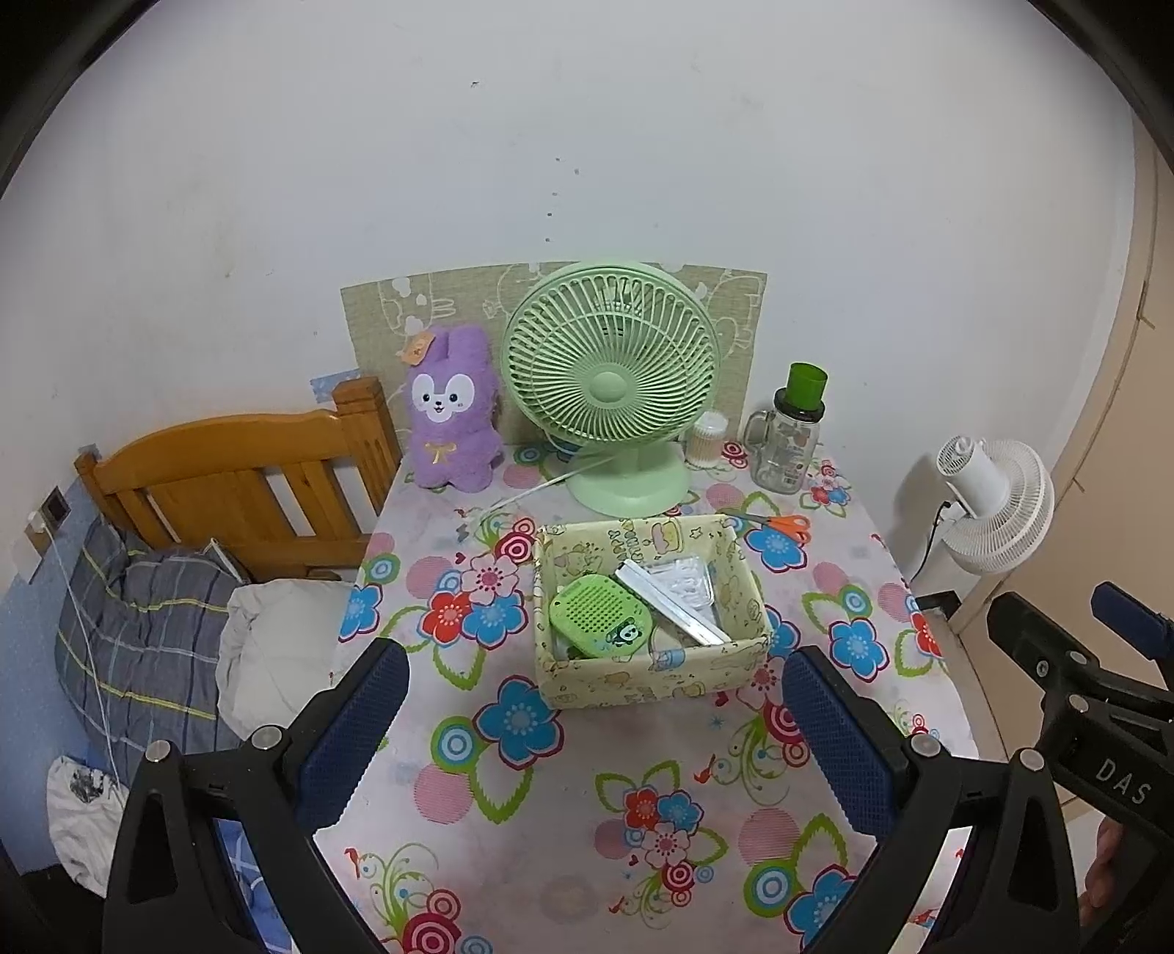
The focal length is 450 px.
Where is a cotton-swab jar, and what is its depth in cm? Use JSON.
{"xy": [709, 439], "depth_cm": 62.6}
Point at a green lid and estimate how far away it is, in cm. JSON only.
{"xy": [805, 387], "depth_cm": 51.0}
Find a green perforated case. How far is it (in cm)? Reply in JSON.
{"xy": [600, 613], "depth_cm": 39.8}
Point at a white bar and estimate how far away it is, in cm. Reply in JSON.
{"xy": [672, 602], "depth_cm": 39.1}
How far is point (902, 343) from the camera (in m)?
0.601
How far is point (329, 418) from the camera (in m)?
0.597
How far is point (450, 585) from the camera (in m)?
0.504
